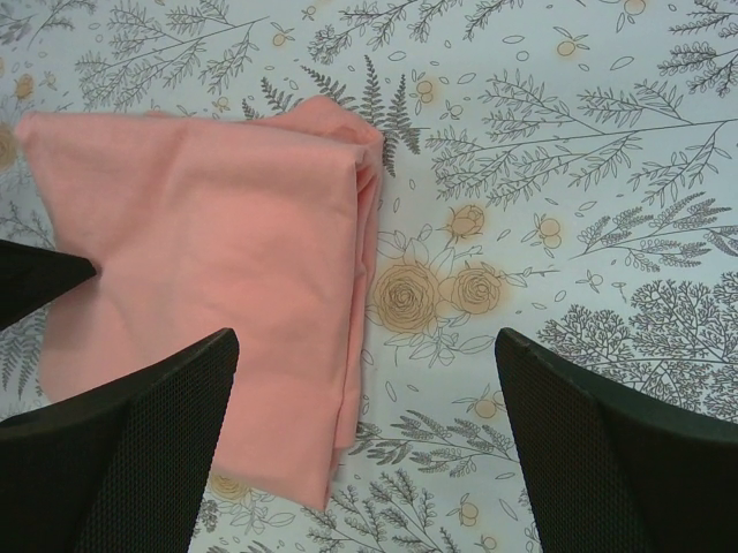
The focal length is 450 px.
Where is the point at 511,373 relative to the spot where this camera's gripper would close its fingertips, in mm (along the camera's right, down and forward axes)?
(43, 8, -16)

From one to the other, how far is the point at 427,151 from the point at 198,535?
11.79 inches

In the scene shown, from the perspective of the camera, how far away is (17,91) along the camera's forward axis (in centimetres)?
36.8

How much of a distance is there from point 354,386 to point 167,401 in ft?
0.59

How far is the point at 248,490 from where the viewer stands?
303 millimetres

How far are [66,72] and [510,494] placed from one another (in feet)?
1.44

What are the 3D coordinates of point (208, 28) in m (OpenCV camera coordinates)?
(-0.112, -0.176, 0.312)

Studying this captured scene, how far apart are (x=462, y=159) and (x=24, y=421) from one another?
0.768 ft

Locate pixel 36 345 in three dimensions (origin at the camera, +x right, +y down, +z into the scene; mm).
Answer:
(-268, 51, 361)

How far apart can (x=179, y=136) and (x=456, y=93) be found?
16.4 cm

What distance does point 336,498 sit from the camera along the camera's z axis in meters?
0.28

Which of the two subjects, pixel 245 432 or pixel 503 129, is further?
pixel 245 432

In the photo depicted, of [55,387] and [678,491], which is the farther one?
[55,387]

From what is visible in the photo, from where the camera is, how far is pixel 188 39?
0.32 meters

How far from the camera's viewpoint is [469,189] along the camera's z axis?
25.8cm

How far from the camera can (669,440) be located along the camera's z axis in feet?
0.20

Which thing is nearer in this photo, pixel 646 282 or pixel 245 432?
pixel 646 282

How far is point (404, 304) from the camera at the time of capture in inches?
10.60

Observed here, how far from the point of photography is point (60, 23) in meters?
0.35

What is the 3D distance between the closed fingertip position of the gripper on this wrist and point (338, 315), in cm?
10.4

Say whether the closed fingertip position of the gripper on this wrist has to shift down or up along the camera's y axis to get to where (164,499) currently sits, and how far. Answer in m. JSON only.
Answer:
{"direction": "down", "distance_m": 0.028}

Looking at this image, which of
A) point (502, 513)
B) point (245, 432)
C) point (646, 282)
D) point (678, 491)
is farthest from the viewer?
point (245, 432)

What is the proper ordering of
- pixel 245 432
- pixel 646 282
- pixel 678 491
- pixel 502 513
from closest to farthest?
pixel 678 491 < pixel 646 282 < pixel 502 513 < pixel 245 432

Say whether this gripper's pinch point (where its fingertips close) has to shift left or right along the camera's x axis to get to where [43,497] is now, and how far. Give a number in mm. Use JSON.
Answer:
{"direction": "left", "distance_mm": 44}

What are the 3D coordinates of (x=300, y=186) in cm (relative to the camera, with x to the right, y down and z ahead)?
(-3.6, -5.0, 23.8)

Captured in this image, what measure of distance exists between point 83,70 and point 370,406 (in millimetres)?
334

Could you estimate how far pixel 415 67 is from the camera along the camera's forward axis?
0.877ft
